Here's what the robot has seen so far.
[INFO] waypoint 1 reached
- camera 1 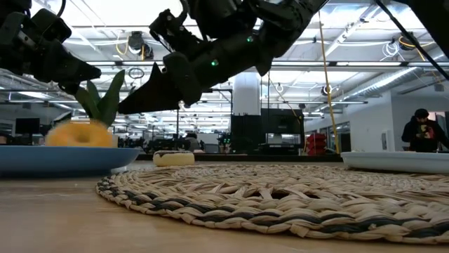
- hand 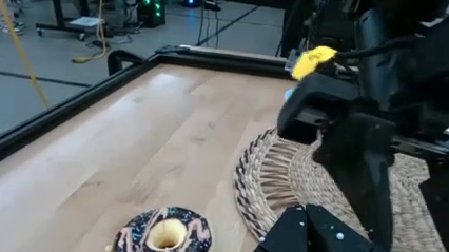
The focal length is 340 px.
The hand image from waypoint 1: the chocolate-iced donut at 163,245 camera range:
10.7 in.
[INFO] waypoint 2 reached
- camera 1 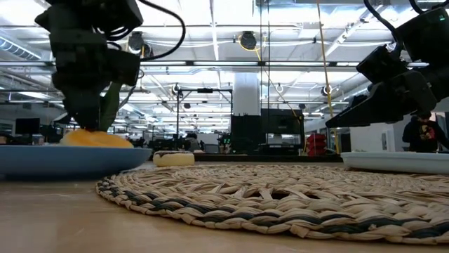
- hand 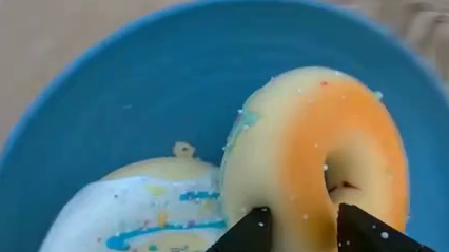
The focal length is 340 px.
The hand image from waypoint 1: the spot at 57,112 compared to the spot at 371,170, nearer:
The spot at 371,170.
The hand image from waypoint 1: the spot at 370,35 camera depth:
9.9 in.
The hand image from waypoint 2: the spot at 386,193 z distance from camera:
4.8 in.
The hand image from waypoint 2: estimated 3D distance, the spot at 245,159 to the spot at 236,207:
0.7 in.
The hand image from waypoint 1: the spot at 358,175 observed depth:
7.9 in.
